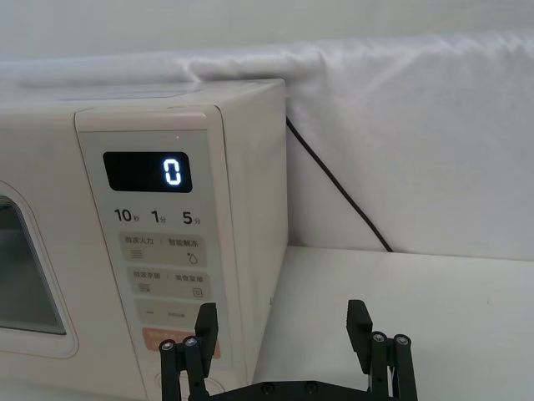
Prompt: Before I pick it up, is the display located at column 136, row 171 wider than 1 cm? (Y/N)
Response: Y

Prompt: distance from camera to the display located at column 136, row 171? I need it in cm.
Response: around 18.6 cm

